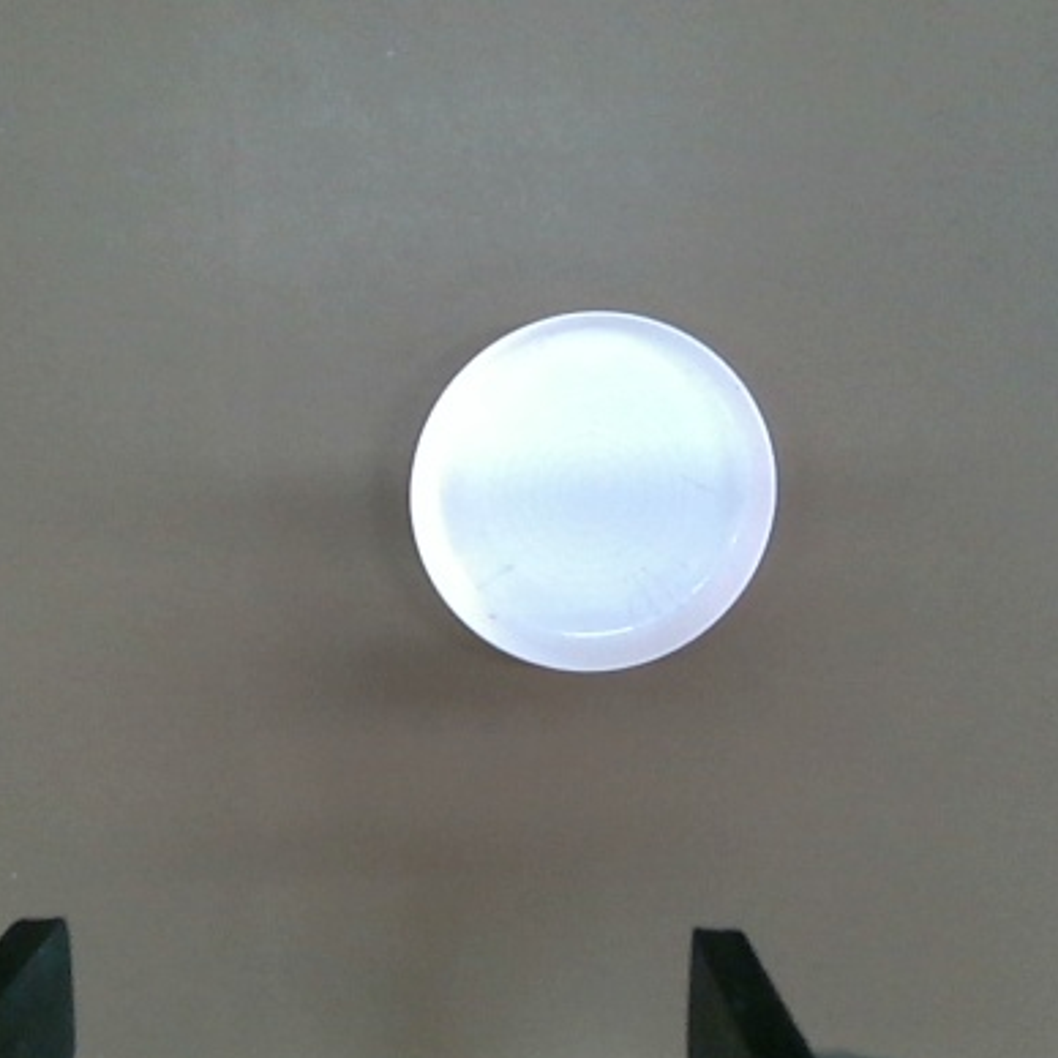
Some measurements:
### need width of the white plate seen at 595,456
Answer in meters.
Approximately 0.185m.

